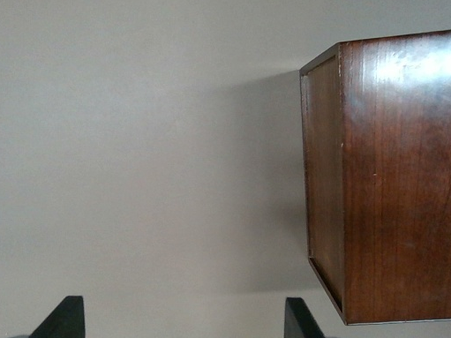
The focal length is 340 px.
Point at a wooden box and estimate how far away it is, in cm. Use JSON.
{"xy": [394, 105], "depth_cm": 37.9}
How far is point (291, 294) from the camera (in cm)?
65.3
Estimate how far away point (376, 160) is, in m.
0.392
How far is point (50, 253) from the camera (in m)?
0.668
